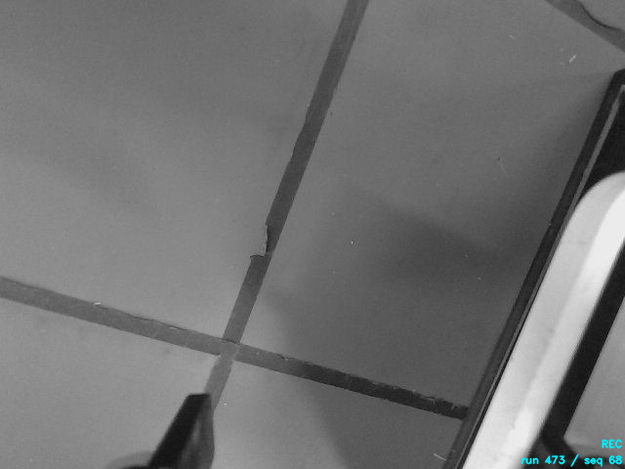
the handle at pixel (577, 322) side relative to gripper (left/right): right
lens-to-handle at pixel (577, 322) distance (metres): 0.14
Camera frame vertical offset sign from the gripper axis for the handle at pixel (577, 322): up
